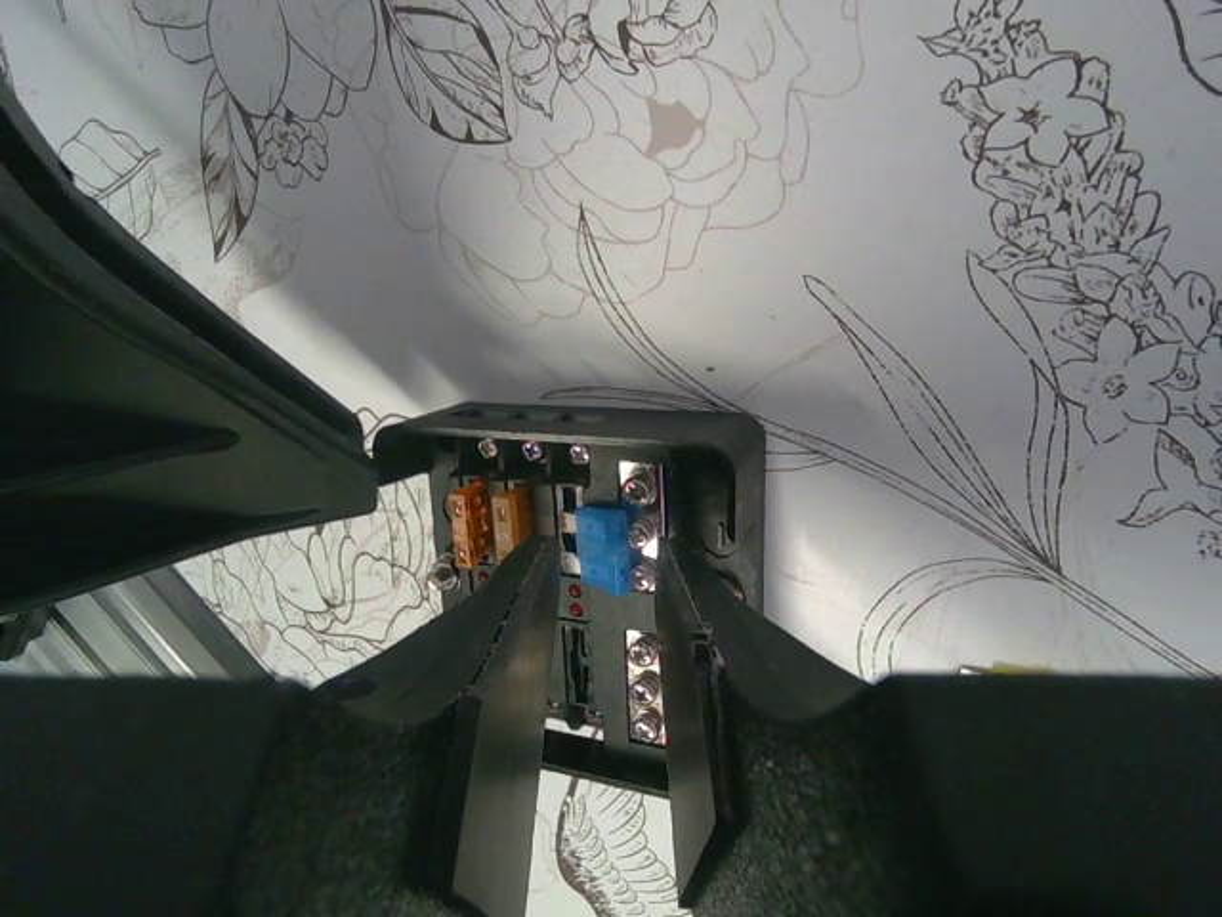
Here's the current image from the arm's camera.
- how long the blue fuse in real life
Report lengths in centimetres. Just the number.
= 1.9
- width of the blue fuse, in centimetres? Just the number.
= 1.2
